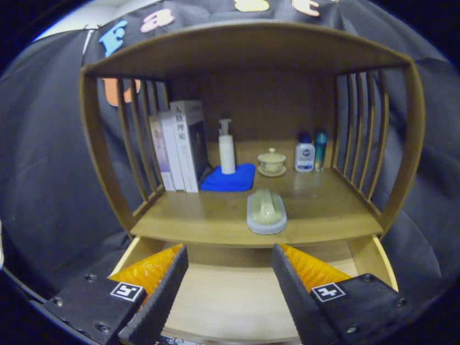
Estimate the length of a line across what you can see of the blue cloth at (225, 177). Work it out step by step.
True size ≈ 13.3 cm
Edges: (205, 177), (253, 177)
Size in pixels = 253 − 205 = 48 px
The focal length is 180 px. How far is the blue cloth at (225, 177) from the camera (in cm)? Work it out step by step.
Depth = focal length × true size / size in pixels = 180 × 13.3 / 48 = 49.9 cm
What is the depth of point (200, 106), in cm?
48.3
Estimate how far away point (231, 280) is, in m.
0.308
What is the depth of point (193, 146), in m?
0.427
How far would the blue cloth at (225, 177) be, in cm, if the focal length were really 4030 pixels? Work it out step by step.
Depth = focal length × true size / size in pixels = 4030 × 13.3 / 48 = 1116.6 cm
